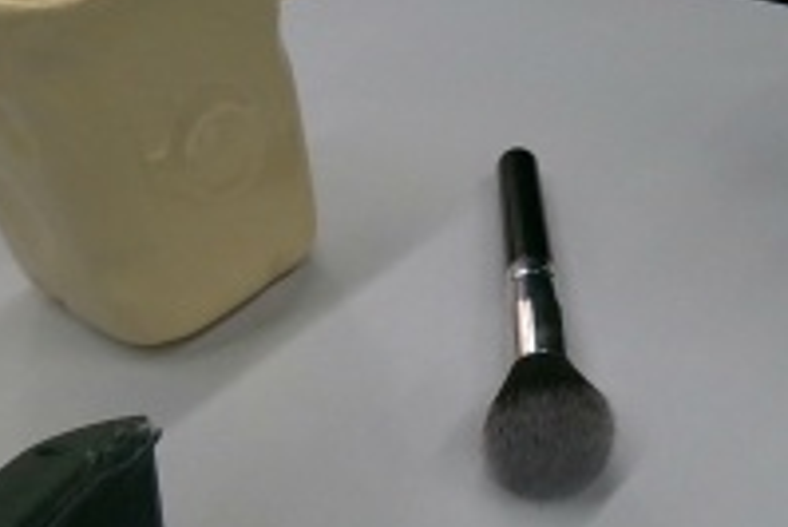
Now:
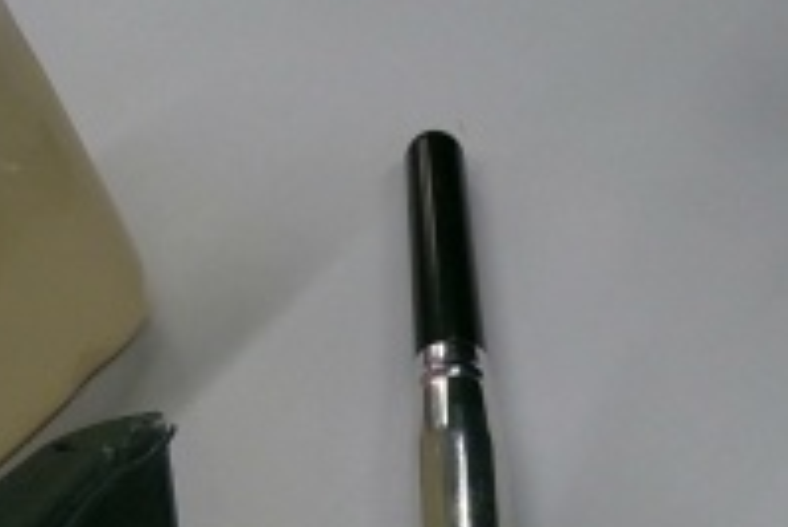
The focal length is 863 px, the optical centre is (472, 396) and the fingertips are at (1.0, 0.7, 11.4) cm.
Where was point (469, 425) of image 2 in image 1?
[542, 295]
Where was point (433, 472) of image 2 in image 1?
[519, 320]
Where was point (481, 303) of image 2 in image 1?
[551, 244]
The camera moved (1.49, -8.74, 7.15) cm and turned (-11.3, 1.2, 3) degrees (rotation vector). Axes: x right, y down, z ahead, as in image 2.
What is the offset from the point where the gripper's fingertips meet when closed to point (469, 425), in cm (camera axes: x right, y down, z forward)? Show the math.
In image 1: (542, 295)
Lens distortion: small
Corrected for the turn = (542, 295) rotated by (11.3, -1.2, -3) degrees = (516, 113)
Shift in y = 113 - 425 = -312 px
Pixels from centre = 113 - 396 = -283 px
Depth = (focal length * move down - pixels from centre * move ahead) / shift = (863 * (-8.74) - (-283) * 7.15) / (-312) = (-7542.62 - (-2023.45)) / (-312) = -5519.17 / (-312) = 17.7 cm
Right of the camera = (x - centre x) * depth / focal length = (469 - 472) * 17.7 / 863 = -0.1 cm
Down from the camera = (y - centre y) * depth / focal length = (425 - 396) * 17.7 / 863 = 0.6 cm
From the fingertips = (right, down, depth) - fingertips = (-0.1, 0.6, 17.7) - (1.0, 0.7, 11.4) = (-1.1, -0.1, 6.3) cm
Between the fingers? no
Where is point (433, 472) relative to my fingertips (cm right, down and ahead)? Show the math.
In image 1: (519, 320)
Lens distortion: small
Corrected for the turn = (519, 320) rotated by (11.3, -1.2, -3) degrees = (494, 141)
Shift in y = 141 - 472 = -331 px
Pixels from centre = 141 - 396 = -255 px
Depth = (focal length * move down - pixels from centre * move ahead) / shift = (863 * (-8.74) - (-255) * 7.15) / (-331) = (-7542.62 - (-1823.25)) / (-331) = -5719.37 / (-331) = 17.3 cm
Right of the camera = (x - centre x) * depth / focal length = (433 - 472) * 17.3 / 863 = -0.8 cm
Down from the camera = (y - centre y) * depth / focal length = (472 - 396) * 17.3 / 863 = 1.5 cm
From the fingertips = (right, down, depth) - fingertips = (-0.8, 1.5, 17.3) - (1.0, 0.7, 11.4) = (-1.8, 0.8, 5.9) cm
Between the fingers? no
